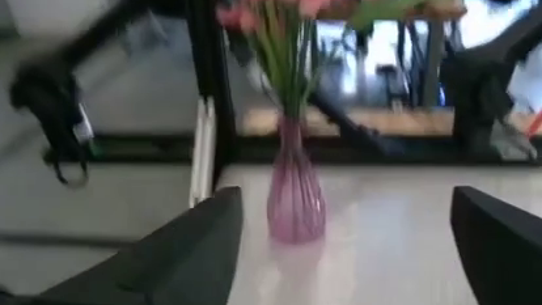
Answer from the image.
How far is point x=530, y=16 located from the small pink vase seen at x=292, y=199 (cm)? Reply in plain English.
Point x=530, y=16 and the small pink vase seen at x=292, y=199 are 39.2 cm apart.

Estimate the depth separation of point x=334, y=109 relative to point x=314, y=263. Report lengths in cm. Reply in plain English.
The extra depth of point x=334, y=109 over point x=314, y=263 is 13.0 cm.

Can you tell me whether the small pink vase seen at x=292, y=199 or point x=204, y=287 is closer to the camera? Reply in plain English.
Between the small pink vase seen at x=292, y=199 and point x=204, y=287, the one closer to the camera is point x=204, y=287.

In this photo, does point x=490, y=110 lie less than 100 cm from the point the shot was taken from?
yes

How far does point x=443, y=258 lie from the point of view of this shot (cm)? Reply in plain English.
Looking through the camera, point x=443, y=258 is about 43.0 cm away.

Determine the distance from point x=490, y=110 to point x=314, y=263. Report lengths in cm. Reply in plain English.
The estimated distance from point x=314, y=263 to point x=490, y=110 is 32.4 cm.

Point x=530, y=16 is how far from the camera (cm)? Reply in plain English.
Relative to the camera, point x=530, y=16 sits at a depth of 51.4 cm.

